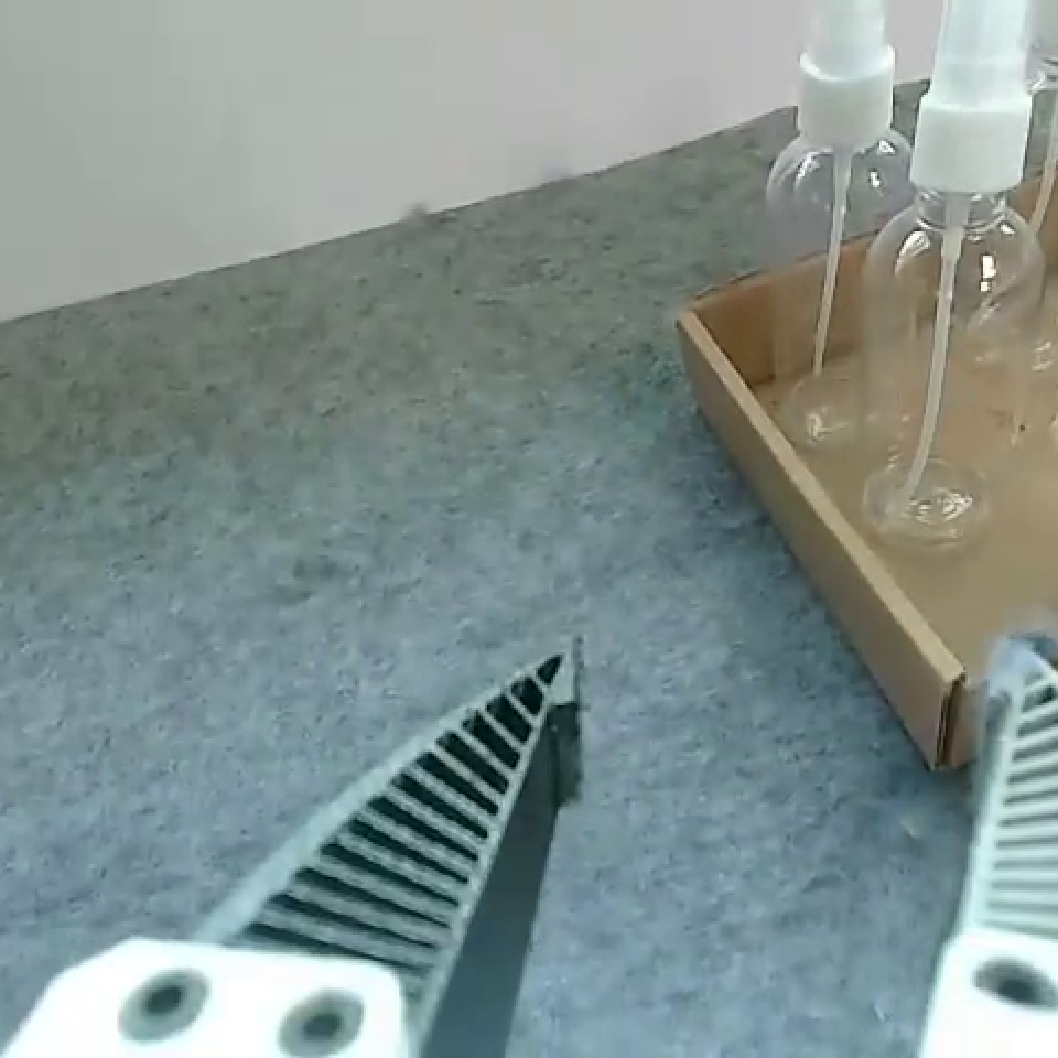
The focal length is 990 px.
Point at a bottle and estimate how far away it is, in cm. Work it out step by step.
Location: (955, 270)
Endpoints: (865, 273), (1043, 273)
Size in pixels = 1043 - 865 = 178 px
Physical size: about 4.0 cm
Depth = focal length * physical size / size in pixels = 990 * 4.0 / 178 = 22.2 cm
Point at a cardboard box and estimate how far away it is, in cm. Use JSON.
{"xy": [887, 611], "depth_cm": 22.5}
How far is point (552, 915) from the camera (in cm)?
23.6
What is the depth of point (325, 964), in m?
0.077
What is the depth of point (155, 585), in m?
0.329
